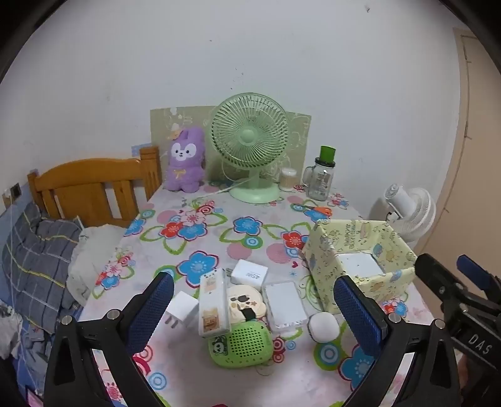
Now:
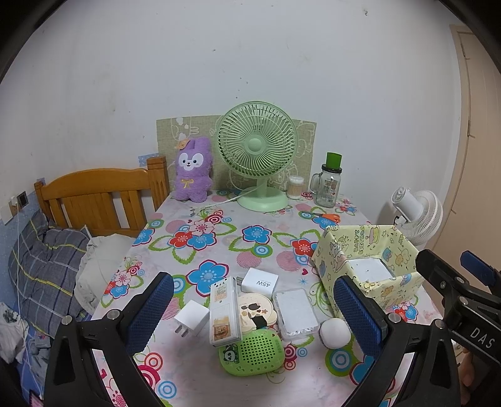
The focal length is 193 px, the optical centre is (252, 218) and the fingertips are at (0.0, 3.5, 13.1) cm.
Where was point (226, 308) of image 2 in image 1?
[215, 300]
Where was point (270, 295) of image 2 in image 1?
[259, 287]
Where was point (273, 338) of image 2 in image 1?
[262, 330]
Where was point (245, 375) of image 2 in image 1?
[234, 367]
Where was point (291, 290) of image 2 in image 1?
[280, 283]
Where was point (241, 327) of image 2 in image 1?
[230, 319]
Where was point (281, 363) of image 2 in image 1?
[270, 356]
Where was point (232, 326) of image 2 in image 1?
[221, 318]
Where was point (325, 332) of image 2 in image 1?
[314, 326]
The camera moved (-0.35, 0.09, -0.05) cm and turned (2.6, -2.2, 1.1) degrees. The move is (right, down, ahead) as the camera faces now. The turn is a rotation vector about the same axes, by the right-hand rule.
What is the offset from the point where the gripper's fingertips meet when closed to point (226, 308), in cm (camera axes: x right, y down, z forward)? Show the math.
Match in image 1: (215, 300)
Lens distortion: small
With the camera's turn undone = (215, 300) rotated by (-2.6, 2.2, -1.1) degrees = (224, 311)
Parallax in y = 311 - 308 = 3 px, too small to triangulate
Estimated depth: about 26.1 cm
Right of the camera: about -3.8 cm
Down from the camera: about 13.3 cm
Offset = (right, down, depth) - fingertips = (-3.8, 13.3, 26.1) - (0.0, 3.5, 13.1) = (-3.8, 9.8, 13.0) cm
Between the fingers? no
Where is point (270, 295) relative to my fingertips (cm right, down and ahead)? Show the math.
Match in image 1: (259, 287)
Lens distortion: small
With the camera's turn undone = (259, 287) rotated by (-2.6, 2.2, -1.1) degrees = (268, 297)
Parallax in x = 268 - 270 = -2 px, too small to triangulate
Estimated depth: about 30.8 cm
Right of the camera: about 3.0 cm
Down from the camera: about 13.0 cm
Offset = (right, down, depth) - fingertips = (3.0, 13.0, 30.8) - (0.0, 3.5, 13.1) = (3.0, 9.5, 17.7) cm
Between the fingers? no
